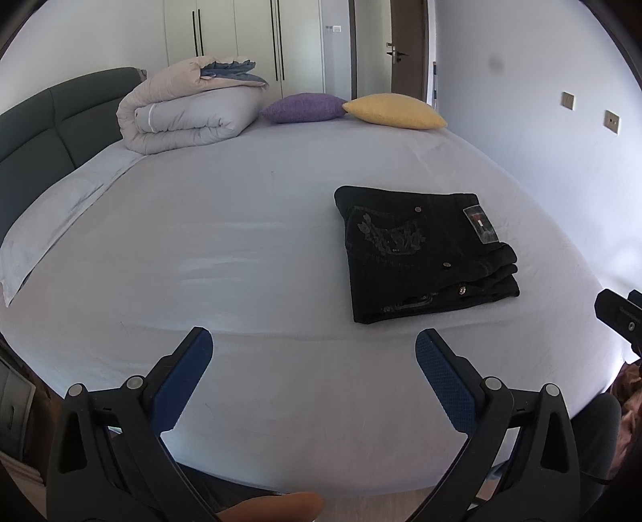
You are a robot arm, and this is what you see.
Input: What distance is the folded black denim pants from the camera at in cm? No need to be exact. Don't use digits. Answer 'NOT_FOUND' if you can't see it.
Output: twenty-nine centimetres
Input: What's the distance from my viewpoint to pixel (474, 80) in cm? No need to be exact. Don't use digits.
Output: one hundred thirty-six centimetres
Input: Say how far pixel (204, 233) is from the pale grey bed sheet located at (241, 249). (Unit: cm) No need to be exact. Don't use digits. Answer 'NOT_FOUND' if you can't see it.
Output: nine centimetres
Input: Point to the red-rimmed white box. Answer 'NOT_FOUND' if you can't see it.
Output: NOT_FOUND
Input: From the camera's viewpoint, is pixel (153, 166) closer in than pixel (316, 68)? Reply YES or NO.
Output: YES
